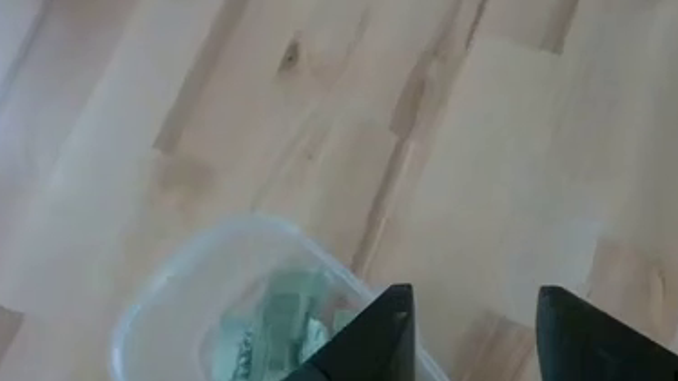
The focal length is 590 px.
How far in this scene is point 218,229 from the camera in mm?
288

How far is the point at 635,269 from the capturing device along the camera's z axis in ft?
0.79

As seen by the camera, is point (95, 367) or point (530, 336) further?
point (95, 367)

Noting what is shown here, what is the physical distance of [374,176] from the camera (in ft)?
0.91

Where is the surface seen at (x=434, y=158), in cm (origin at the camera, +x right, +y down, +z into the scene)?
(4.5, -1.5, 27.4)

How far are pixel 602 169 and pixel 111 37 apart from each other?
10.17 inches

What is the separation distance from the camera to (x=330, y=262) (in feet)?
0.89

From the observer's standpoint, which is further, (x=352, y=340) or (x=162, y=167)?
(x=162, y=167)

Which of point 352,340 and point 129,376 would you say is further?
point 129,376

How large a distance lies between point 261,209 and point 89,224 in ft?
0.28

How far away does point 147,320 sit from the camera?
283mm

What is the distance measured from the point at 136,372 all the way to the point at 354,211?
122mm

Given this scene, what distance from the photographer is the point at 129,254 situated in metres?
0.29

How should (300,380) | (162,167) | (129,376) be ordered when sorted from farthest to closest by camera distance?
1. (162,167)
2. (129,376)
3. (300,380)

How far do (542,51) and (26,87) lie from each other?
0.870 ft

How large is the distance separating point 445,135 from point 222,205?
0.365ft

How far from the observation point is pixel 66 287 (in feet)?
0.97

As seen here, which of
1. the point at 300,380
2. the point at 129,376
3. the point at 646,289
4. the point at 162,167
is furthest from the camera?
the point at 162,167

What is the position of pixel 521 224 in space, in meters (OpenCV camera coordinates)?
(0.083, 0.015, 0.257)

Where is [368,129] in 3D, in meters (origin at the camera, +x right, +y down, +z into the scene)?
(0.015, -0.029, 0.284)

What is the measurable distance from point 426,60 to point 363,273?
10.8 cm

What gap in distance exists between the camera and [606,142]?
10.16 inches

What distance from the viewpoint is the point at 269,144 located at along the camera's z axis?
0.29m
